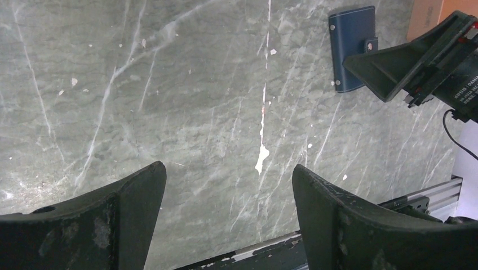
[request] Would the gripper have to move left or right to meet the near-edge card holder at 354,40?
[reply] right
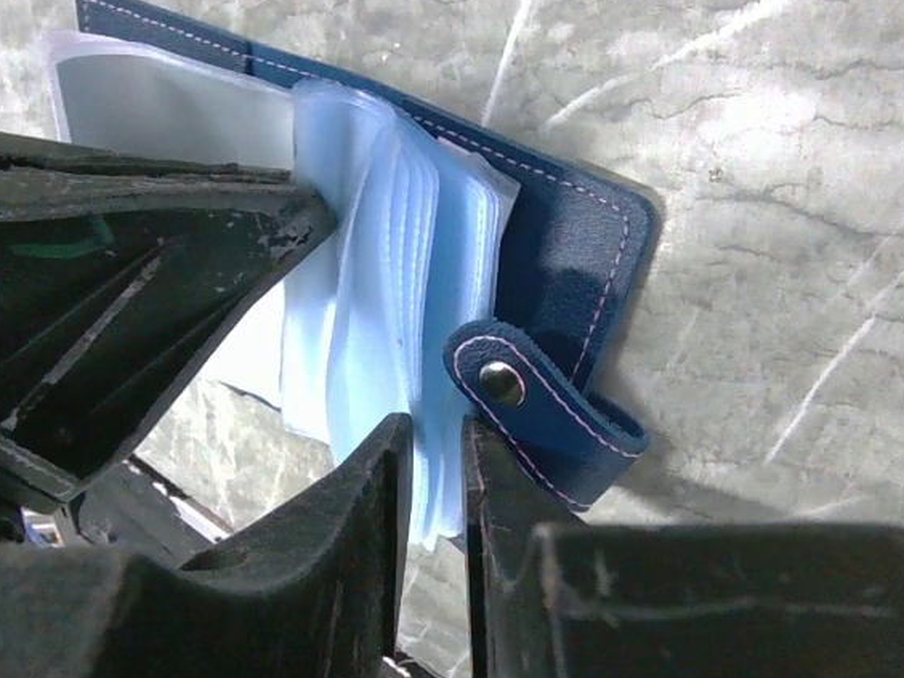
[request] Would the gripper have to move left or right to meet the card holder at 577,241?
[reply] right
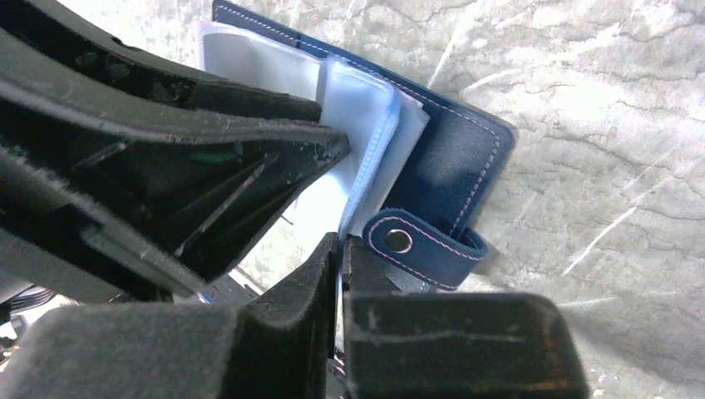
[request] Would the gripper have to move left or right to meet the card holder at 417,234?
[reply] right
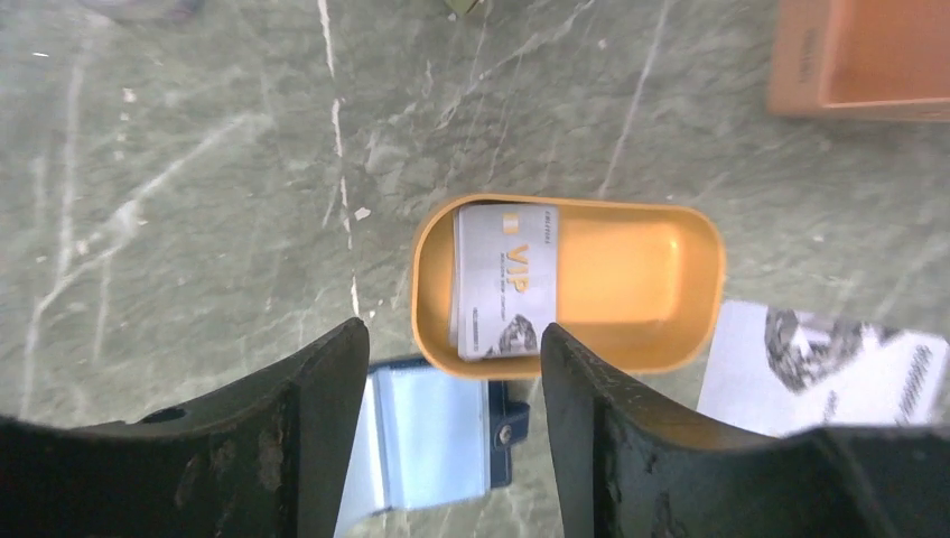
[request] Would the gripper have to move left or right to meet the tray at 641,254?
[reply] right
